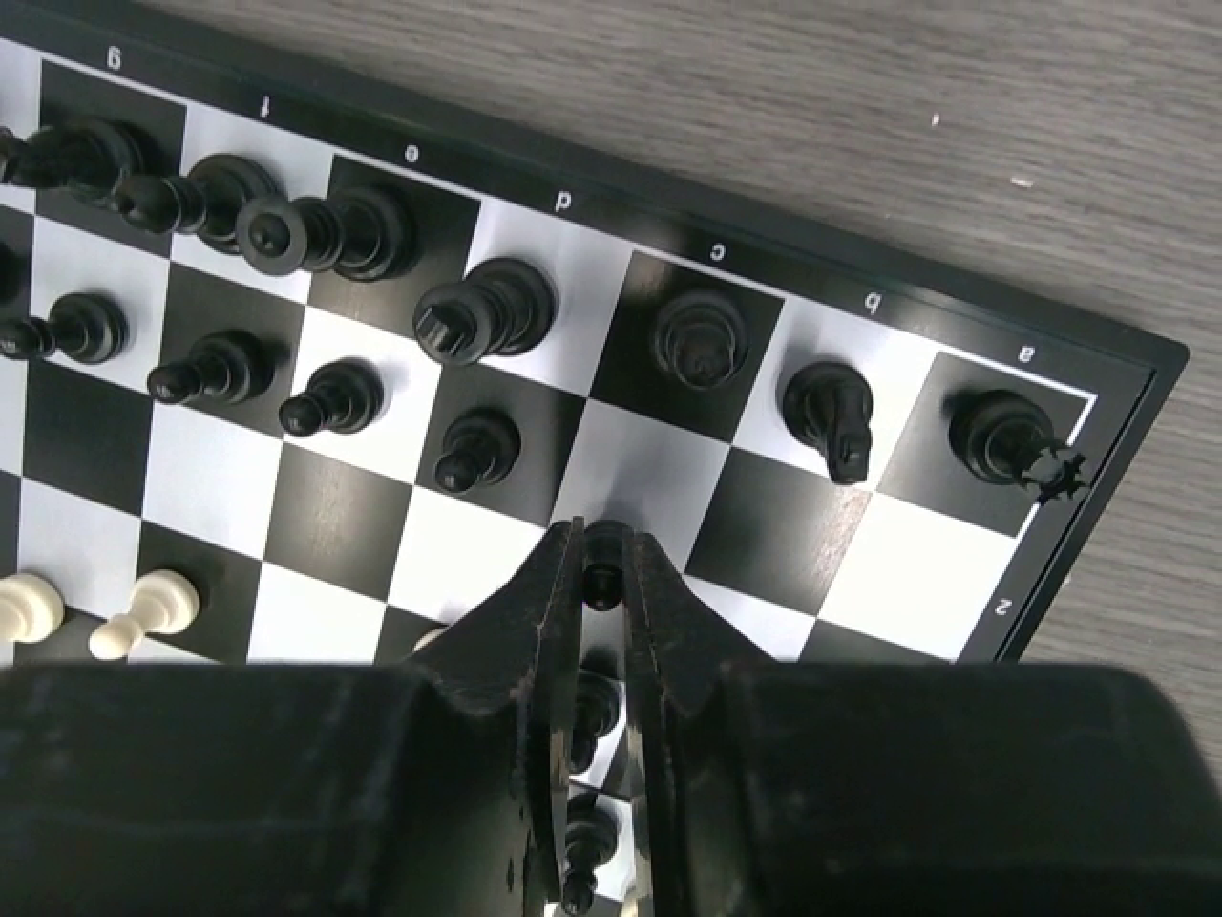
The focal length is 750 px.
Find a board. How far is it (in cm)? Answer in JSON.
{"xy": [325, 549], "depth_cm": 17.4}
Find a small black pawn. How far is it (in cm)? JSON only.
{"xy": [340, 400], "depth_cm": 15.1}
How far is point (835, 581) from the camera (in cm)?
16.2
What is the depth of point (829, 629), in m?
0.17
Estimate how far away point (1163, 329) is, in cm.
15.5
